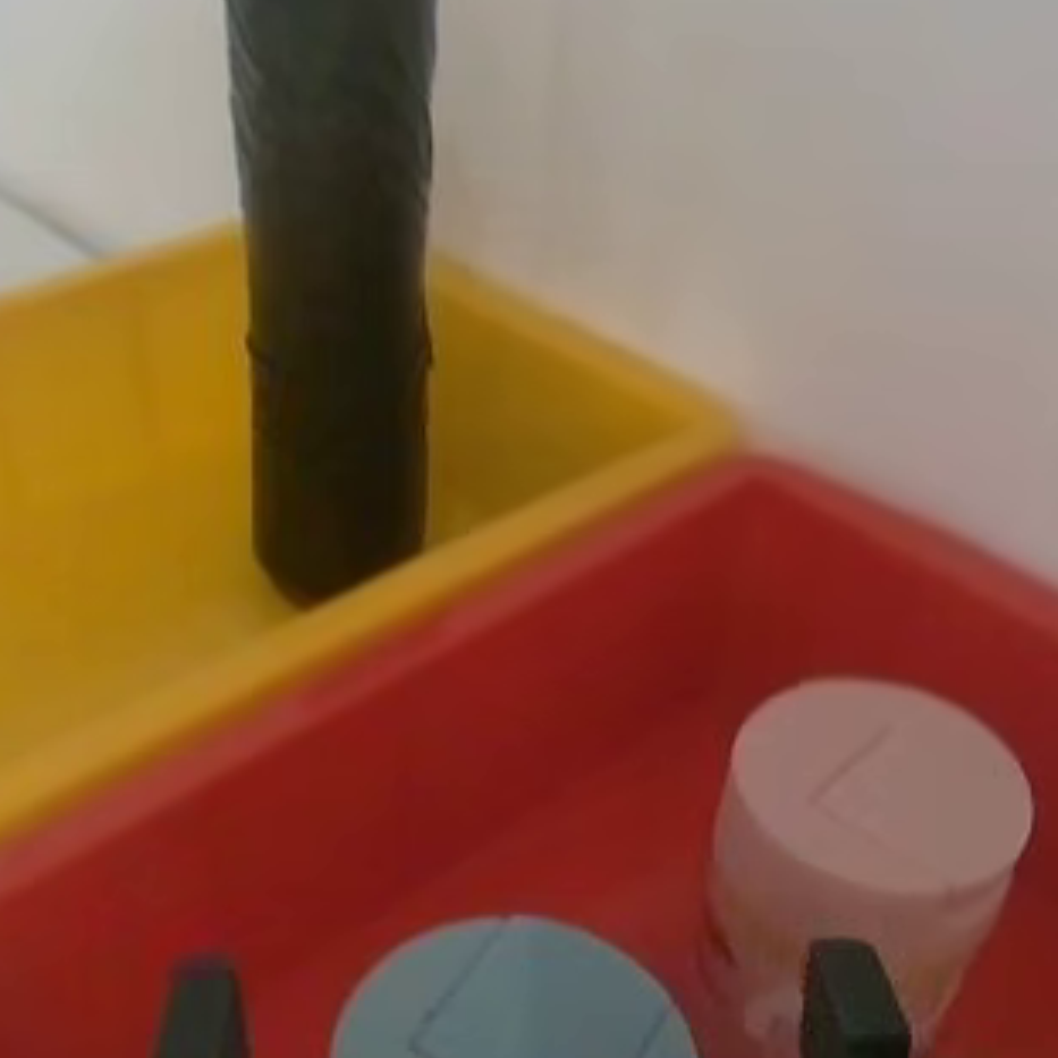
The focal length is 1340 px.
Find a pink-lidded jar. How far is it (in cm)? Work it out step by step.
Position in the image: (875, 807)
Endpoints: (707, 879), (980, 938)
Size in pixels = sqrt((980 - 707)^2 + (938 - 879)^2) = 279 px
Actual size ≈ 4.5 cm
Distance = focal length * actual size / size in pixels = 1340 * 4.5 / 279 = 21.6 cm
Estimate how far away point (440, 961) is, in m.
0.185
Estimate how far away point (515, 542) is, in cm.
28.6
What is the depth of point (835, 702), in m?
0.233
